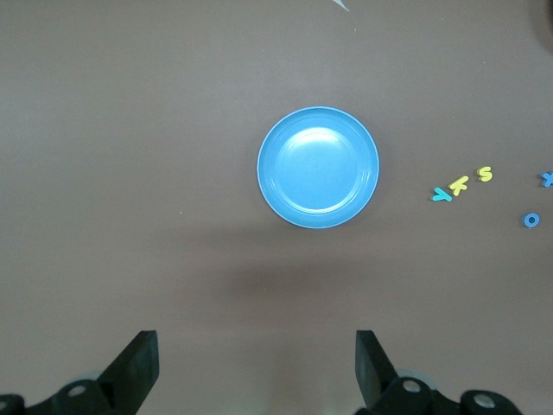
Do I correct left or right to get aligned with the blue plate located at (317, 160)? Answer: It's right for the blue plate located at (317, 160).
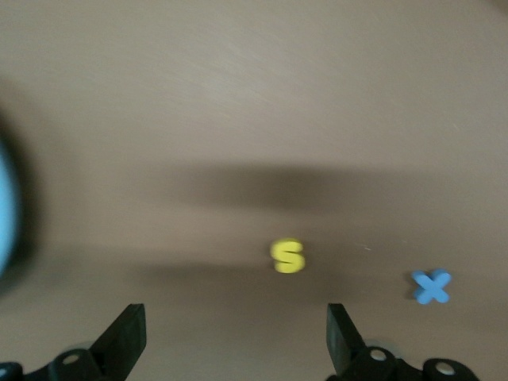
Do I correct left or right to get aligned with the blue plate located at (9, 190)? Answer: It's left for the blue plate located at (9, 190).
